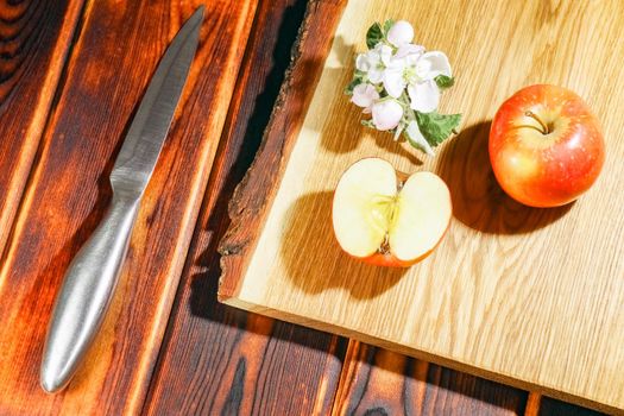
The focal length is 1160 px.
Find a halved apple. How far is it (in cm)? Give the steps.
Pixel: (389, 213)
Edge pixels: (333, 205), (449, 222)
Size in the image = √((449 - 333)² + (222 - 205)²) = 117 px
Real size ≈ 6.8 cm
Depth = focal length · real size / size in the image = 1160 · 6.8 / 117 = 67.4 cm
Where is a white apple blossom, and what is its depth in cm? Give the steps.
Pixel: (403, 86)
Edge pixels: (372, 25), (433, 153)
Size in the image = √((433 - 372)² + (153 - 25)²) = 142 px
Real size ≈ 8.3 cm
Depth = focal length · real size / size in the image = 1160 · 8.3 / 142 = 67.8 cm
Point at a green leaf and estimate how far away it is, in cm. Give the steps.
Pixel: (436, 126)
Edge pixels: (418, 127), (459, 123)
Size in the image = √((459 - 418)² + (127 - 123)²) = 41 px
Real size ≈ 2.4 cm
Depth = focal length · real size / size in the image = 1160 · 2.4 / 41 = 67.9 cm
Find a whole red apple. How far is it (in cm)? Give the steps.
Pixel: (546, 146)
Edge pixels: (539, 84), (553, 206)
Size in the image = √((553 - 539)² + (206 - 84)²) = 123 px
Real size ≈ 6.9 cm
Depth = focal length · real size / size in the image = 1160 · 6.9 / 123 = 65.1 cm
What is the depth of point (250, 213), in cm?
69.1
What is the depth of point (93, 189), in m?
0.735
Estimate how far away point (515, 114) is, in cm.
65.9
